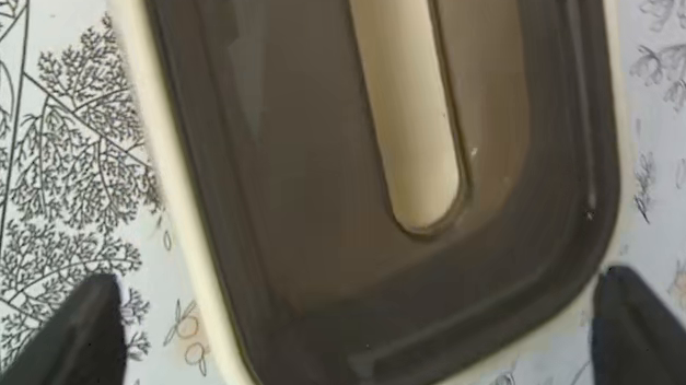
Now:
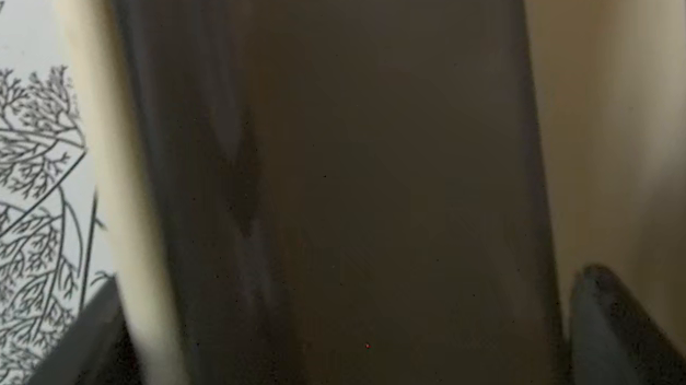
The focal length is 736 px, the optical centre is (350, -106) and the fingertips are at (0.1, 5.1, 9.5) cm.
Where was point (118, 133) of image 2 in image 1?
out of view
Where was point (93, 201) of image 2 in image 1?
[21, 55]
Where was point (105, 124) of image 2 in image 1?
out of view
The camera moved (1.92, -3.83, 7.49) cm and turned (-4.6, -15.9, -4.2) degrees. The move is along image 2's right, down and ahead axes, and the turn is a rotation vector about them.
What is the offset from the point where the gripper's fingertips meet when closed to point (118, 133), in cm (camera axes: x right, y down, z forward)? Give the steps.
Match in image 1: out of view, so can't triangulate
Depth ~ 7.9 cm
Right of the camera ~ -2.5 cm
Down from the camera ~ 2.4 cm
Offset = (right, down, depth) - fingertips = (-2.5, 2.4, 7.9) - (0.1, 5.1, 9.5) = (-2.6, -2.7, -1.6) cm
Between the fingers? no
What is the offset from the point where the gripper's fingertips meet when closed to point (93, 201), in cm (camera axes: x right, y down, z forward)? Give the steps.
Match in image 1: (21, 55)
Lens distortion: small
With the camera's turn undone = (21, 55) rotated by (4.6, 15.9, 4.2) degrees = (239, -32)
Parallax in y = -32 - 201 = -233 px
Pixels from centre = -32 - (-106) = 74 px
Depth = (focal length * move down - pixels from centre * move ahead) / parallax = (736 * (-3.83) - 74 * 7.49) / (-233) = (-2818.88 - 554.26) / (-233) = -3373.14 / (-233) = 14.5 cm
Right of the camera ~ -5.1 cm
Down from the camera ~ 5.7 cm
Offset = (right, down, depth) - fingertips = (-5.1, 5.7, 14.5) - (0.1, 5.1, 9.5) = (-5.2, 0.6, 5.0) cm
Between the fingers? no
